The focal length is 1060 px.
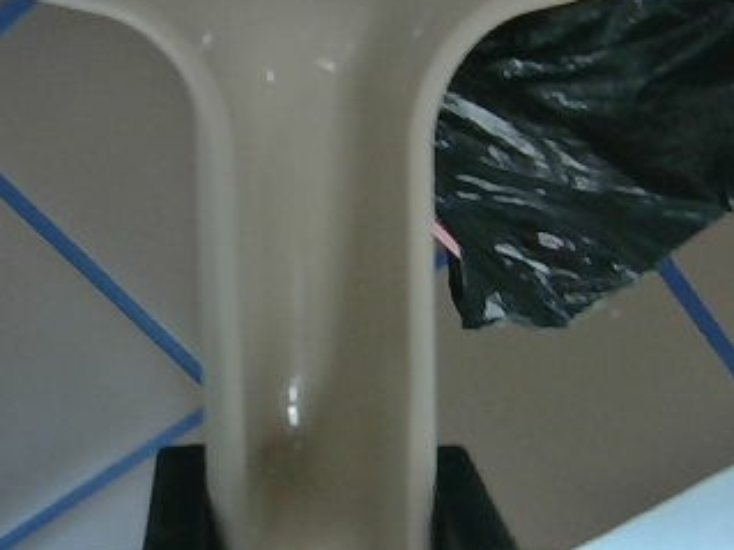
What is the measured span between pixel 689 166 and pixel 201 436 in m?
0.275

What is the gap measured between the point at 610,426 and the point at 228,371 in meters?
0.469

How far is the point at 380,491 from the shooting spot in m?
0.142

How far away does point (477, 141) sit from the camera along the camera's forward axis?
1.347 ft

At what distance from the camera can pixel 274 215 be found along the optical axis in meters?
0.142

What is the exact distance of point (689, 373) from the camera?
56.7 centimetres

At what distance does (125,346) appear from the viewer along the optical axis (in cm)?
53.3

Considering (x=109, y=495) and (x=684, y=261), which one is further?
(x=109, y=495)

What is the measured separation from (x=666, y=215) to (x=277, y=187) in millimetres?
320

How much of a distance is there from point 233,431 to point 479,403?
1.432 ft

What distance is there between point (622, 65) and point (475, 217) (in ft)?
0.259

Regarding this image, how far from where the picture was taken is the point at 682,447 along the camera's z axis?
592 millimetres

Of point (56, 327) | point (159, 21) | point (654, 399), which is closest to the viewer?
point (159, 21)

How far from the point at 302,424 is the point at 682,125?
313 millimetres

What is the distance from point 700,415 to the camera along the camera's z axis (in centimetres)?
58.2

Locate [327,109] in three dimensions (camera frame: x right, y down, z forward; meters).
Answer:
(-0.005, -0.023, 0.145)

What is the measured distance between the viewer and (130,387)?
546mm

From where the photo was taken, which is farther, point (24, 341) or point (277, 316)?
point (24, 341)

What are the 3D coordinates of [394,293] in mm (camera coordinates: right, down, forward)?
(4, 2, 142)

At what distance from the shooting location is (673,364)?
1.849 feet

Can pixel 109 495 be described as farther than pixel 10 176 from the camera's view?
Yes

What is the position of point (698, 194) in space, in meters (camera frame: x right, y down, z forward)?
(0.128, -0.032, 0.433)

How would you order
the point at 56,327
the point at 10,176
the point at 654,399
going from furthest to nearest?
the point at 654,399 → the point at 56,327 → the point at 10,176
